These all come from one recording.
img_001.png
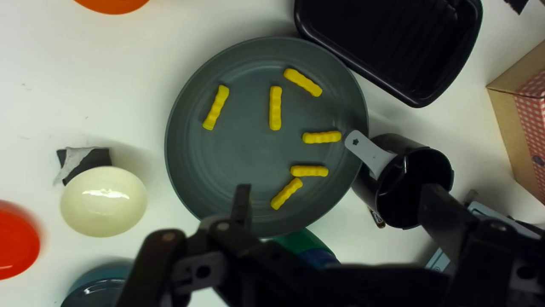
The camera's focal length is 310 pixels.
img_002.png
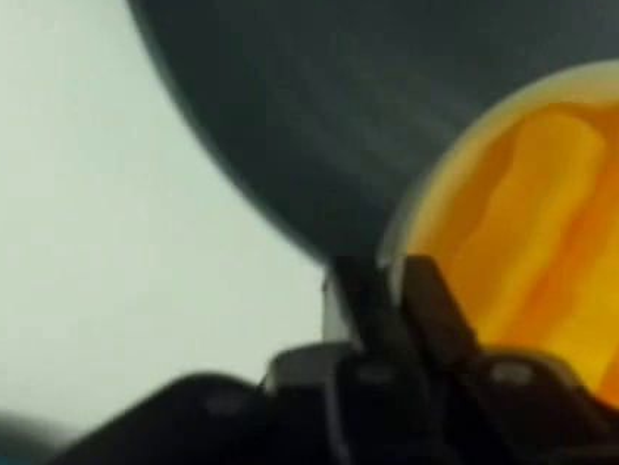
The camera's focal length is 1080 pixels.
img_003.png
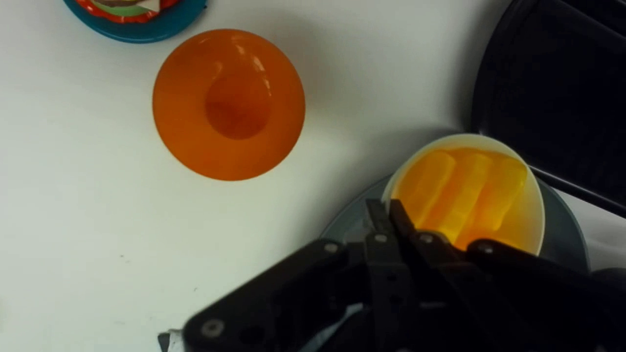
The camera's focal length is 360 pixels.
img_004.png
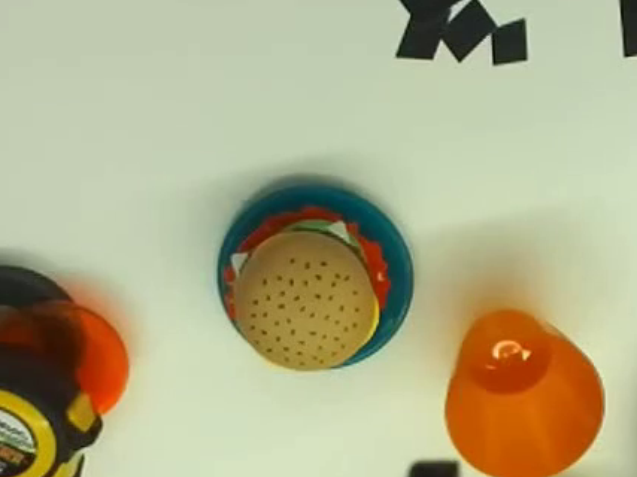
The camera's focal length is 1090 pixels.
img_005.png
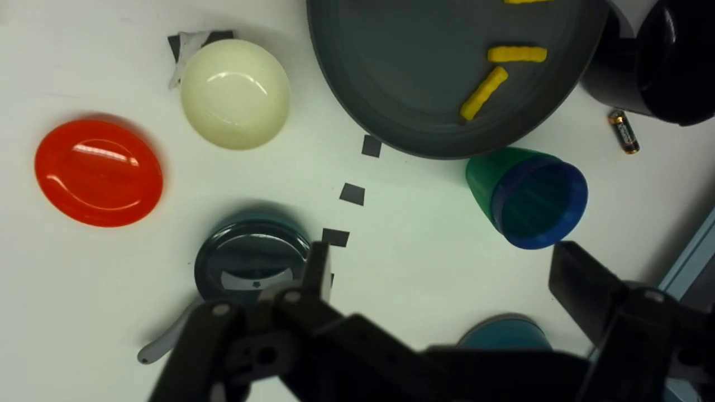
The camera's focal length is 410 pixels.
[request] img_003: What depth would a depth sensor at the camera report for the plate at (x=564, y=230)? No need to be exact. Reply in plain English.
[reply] The plate at (x=564, y=230) sits about 283mm away.
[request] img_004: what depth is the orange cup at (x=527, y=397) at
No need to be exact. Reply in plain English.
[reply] 559mm.
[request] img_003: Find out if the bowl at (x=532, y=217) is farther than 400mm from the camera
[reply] no
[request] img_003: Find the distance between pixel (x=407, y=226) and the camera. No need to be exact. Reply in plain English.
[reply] 139mm.
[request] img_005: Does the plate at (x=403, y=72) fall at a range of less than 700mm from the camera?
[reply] yes
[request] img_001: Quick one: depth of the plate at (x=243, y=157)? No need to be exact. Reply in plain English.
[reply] 398mm, roughly.
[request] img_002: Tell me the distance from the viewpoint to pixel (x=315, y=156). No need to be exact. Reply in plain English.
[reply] Depth: 228mm.
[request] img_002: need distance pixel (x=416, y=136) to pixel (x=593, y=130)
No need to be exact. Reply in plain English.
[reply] Estimated: 69mm.
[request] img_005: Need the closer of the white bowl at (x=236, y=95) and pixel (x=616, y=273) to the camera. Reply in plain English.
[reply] It looks like the white bowl at (x=236, y=95) is nearer.
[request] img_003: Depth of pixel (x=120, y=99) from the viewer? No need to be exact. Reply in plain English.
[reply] 249mm from the camera.
